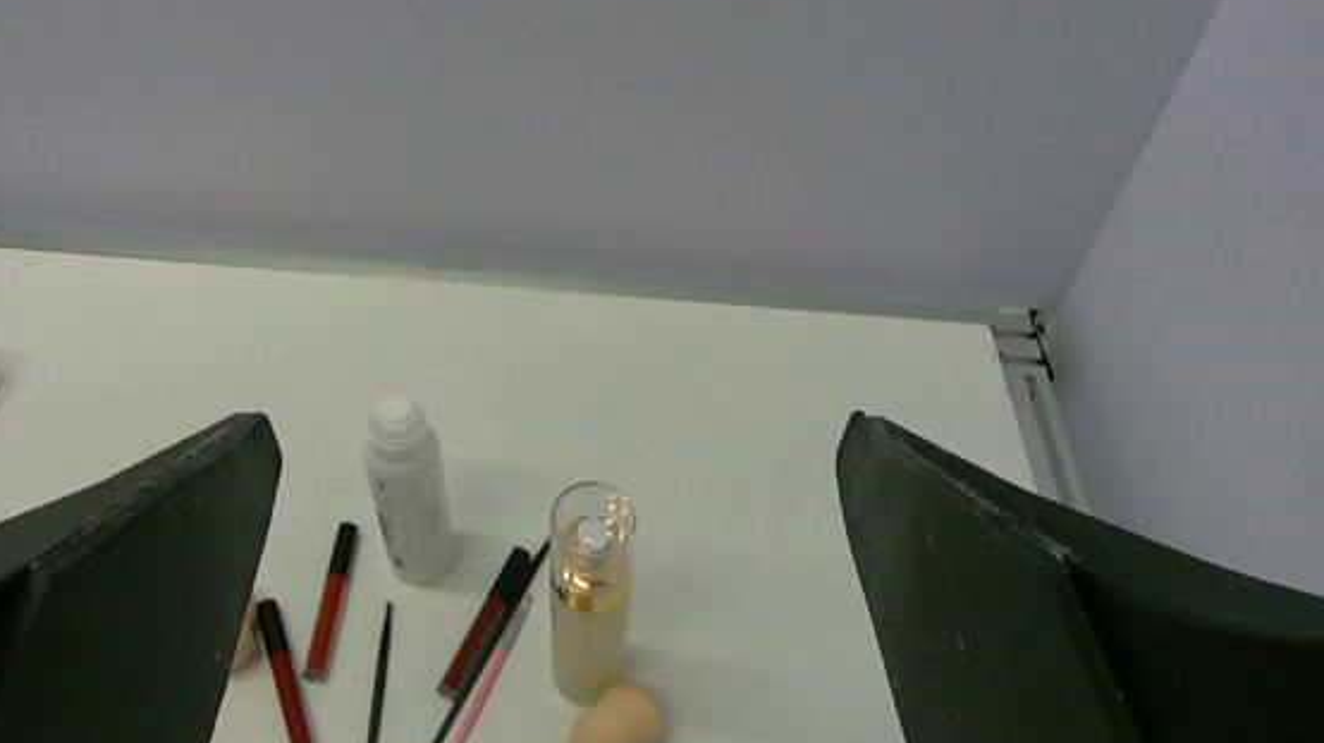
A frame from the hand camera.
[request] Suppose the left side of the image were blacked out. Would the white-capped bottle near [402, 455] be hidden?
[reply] Yes
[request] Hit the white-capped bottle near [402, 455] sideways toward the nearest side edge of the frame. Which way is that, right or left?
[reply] Left
